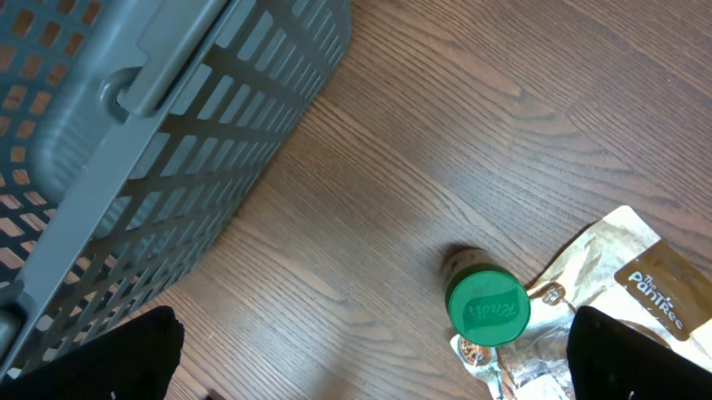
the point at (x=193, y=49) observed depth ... 14 centimeters.
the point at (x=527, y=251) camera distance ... 37 centimeters.
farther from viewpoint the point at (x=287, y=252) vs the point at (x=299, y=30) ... The point at (x=287, y=252).
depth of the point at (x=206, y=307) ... 43 centimeters.
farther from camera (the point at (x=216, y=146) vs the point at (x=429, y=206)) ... The point at (x=429, y=206).
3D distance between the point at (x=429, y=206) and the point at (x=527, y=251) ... 11 centimeters.
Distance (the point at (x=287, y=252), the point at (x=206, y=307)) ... 12 centimeters.
